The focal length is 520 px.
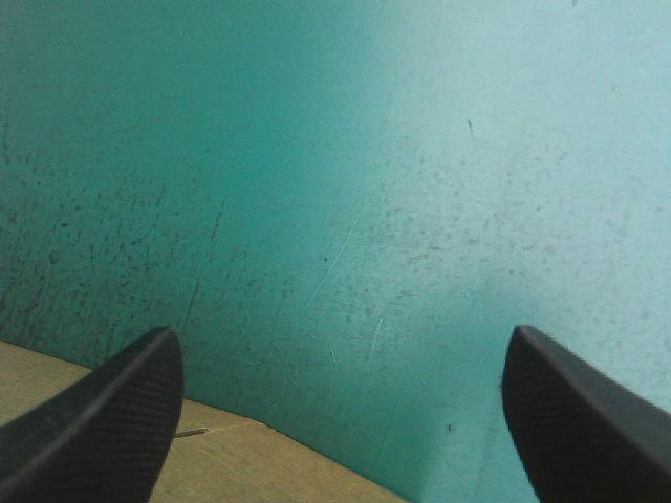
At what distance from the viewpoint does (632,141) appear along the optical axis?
280 mm

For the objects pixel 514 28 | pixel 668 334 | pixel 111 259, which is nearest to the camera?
pixel 668 334

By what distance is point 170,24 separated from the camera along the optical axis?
0.38 metres

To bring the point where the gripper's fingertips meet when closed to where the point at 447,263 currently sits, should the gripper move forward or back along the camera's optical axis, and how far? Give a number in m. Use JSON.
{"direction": "forward", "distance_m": 0.175}

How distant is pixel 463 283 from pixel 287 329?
109 millimetres

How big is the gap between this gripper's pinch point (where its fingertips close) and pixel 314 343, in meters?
0.19

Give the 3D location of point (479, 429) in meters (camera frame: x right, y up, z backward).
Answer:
(0.077, -0.108, -0.279)

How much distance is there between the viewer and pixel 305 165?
13.04 inches

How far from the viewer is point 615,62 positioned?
0.29 meters

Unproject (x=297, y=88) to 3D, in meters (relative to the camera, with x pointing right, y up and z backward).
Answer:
(-0.025, 0.091, -0.341)

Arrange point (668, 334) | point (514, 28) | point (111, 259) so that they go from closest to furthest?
1. point (668, 334)
2. point (514, 28)
3. point (111, 259)

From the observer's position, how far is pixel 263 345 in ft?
1.05

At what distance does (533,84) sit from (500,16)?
0.05 metres

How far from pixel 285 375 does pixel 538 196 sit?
180mm

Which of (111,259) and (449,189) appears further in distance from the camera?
(111,259)

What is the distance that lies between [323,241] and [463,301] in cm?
9.1

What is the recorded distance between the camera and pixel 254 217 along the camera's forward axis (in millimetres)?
335

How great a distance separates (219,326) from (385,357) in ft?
0.35

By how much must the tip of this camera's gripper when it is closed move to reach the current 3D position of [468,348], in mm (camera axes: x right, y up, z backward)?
(72, -35, -164)

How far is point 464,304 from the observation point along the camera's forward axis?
291 mm

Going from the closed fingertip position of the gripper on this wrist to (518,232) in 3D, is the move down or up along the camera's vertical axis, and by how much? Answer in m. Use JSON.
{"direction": "up", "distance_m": 0.029}

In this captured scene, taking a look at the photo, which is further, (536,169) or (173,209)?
(173,209)

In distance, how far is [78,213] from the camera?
0.37 metres

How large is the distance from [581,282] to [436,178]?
96 millimetres

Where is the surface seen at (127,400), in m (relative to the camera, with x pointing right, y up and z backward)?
(-0.037, -0.031, -0.094)

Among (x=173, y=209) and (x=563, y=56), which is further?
(x=173, y=209)

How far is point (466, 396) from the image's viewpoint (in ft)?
0.93
